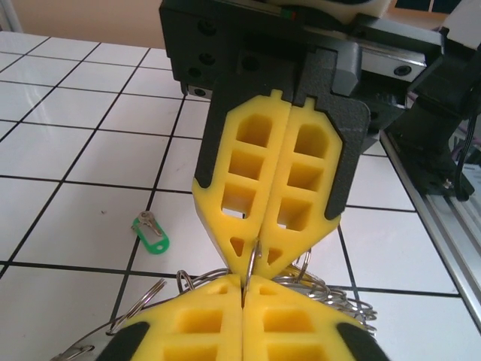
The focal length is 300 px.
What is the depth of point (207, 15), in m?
0.099
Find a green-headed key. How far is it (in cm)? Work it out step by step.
Location: (151, 232)
Opposite edges: (141, 240), (161, 227)
Size in pixels = sqrt((161 - 141)^2 + (240 - 227)^2) = 24 px
Real size ≈ 2.2 cm
Depth = focal length * real size / size in pixels = 300 * 2.2 / 24 = 27.5 cm
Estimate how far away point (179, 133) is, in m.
0.404
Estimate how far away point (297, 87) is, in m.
0.097
